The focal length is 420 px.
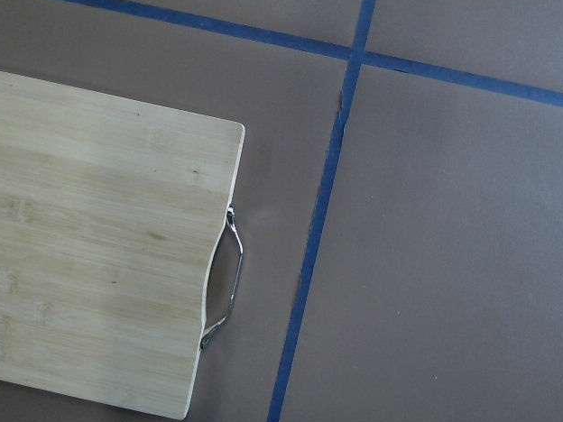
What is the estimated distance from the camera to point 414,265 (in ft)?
1.111

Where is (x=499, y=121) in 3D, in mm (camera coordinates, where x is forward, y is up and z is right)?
(330, 71, 172)

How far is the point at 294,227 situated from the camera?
0.337 m

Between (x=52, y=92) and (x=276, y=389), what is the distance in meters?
0.297

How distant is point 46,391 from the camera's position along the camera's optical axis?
0.346m

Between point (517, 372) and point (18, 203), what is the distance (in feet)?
1.392

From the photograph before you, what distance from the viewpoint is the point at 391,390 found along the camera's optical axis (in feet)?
1.135

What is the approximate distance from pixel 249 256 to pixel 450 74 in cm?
21.5

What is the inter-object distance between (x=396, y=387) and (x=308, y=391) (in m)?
0.073

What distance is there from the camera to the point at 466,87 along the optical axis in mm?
328

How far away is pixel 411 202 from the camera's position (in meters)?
0.335

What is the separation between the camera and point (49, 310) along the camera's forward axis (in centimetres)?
33.3

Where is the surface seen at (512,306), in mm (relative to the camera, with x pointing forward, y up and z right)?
(340, -78, 188)

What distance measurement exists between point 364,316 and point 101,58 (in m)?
0.296

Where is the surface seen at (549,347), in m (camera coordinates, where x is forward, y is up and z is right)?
(0.342, -0.112, 0.219)

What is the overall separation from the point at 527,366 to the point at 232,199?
27.8 centimetres

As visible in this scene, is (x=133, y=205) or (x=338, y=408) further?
(x=338, y=408)

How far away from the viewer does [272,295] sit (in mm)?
341

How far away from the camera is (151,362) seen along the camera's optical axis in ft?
1.099
